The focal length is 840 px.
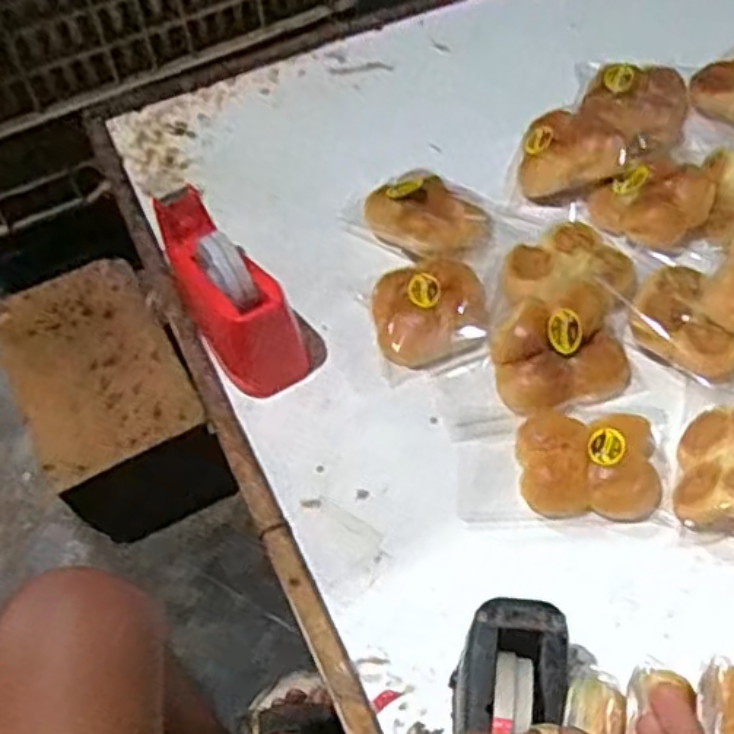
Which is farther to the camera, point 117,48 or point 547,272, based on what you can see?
point 117,48

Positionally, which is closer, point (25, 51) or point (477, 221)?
point (477, 221)

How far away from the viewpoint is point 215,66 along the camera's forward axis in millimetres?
1133

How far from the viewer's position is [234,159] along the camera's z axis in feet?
3.353

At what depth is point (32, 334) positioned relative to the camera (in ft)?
3.451

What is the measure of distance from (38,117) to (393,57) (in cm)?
41.9

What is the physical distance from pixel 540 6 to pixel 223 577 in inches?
32.23

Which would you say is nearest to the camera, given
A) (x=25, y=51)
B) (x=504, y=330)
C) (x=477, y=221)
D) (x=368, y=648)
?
(x=368, y=648)

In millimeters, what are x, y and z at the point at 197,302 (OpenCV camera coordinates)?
(-161, -56, 868)

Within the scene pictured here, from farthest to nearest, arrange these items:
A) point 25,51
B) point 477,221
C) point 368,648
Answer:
point 25,51
point 477,221
point 368,648

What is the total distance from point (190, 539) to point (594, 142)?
62.9cm

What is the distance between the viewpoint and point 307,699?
877 mm

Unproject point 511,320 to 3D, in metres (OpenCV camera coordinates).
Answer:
(0.135, -0.039, 0.783)

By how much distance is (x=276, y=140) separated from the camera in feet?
3.390

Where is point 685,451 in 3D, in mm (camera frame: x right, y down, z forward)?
(280, 74, 713)

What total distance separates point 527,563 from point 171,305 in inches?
18.36

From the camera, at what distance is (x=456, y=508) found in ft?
2.408

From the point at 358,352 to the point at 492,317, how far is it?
136 mm

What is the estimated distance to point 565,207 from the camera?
922 millimetres

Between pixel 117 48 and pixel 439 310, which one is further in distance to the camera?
pixel 117 48

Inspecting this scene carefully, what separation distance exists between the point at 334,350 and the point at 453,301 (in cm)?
12.6

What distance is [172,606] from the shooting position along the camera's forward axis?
96.8cm

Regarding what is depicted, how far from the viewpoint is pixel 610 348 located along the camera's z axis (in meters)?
0.776
